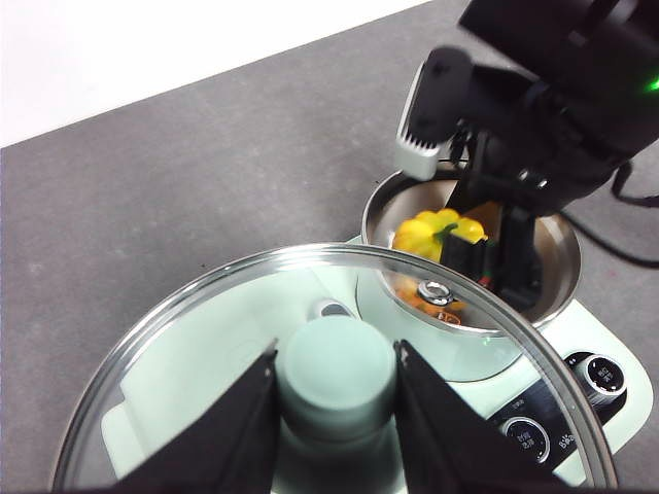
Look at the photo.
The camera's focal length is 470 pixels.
Question: In this image, which is closer: the spot at (476, 452) or the steamer at (561, 252)?
Answer: the spot at (476, 452)

Question: In this image, which is closer: the lid at (186, 372) or the spot at (568, 478)?
Answer: the lid at (186, 372)

Question: In this image, which is closer: the spot at (153, 80) or the pumpkin at (438, 235)?
Answer: the pumpkin at (438, 235)

Question: In this image, which is closer: the spot at (425, 68) or the spot at (226, 185)?
Answer: the spot at (425, 68)

